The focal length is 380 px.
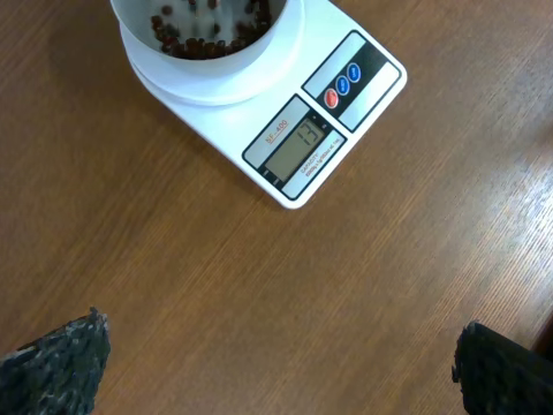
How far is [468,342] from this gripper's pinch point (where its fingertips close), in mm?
47

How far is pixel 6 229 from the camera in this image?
0.31 metres

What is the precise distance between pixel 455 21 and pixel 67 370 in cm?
38.0

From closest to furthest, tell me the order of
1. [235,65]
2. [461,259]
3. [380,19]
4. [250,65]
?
[235,65] < [250,65] < [461,259] < [380,19]

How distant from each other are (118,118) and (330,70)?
0.598 ft

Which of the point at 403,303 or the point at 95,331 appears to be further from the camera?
the point at 403,303

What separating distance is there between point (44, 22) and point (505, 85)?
0.41 meters

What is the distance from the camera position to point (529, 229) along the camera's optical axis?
0.30m

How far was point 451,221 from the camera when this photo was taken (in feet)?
1.00

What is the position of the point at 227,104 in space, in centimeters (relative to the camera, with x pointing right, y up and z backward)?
(-3.7, 7.8, -28.6)

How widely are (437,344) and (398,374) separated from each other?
4.0cm

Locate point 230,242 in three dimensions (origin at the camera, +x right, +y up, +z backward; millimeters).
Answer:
(-37, -29, -306)

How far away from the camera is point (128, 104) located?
1.059ft

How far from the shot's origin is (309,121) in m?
0.30

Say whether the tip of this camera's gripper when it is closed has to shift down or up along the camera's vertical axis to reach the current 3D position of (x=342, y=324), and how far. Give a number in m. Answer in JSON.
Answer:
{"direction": "down", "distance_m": 0.059}

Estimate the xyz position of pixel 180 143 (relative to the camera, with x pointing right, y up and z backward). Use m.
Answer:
(-0.081, 0.054, -0.317)

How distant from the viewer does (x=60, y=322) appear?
300mm

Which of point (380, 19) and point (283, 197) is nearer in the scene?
point (283, 197)

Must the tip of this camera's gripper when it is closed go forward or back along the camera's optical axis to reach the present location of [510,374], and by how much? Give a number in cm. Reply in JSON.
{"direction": "back", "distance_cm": 2.0}

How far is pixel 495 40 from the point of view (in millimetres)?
325

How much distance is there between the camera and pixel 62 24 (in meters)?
0.33

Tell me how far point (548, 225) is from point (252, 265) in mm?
250

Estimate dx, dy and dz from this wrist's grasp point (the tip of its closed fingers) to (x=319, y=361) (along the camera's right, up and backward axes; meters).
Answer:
(0.032, -0.087, -0.198)

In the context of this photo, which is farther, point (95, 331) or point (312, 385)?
point (312, 385)

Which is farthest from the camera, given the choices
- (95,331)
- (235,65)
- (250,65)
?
(250,65)

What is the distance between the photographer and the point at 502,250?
303mm

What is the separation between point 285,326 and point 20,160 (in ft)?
0.85
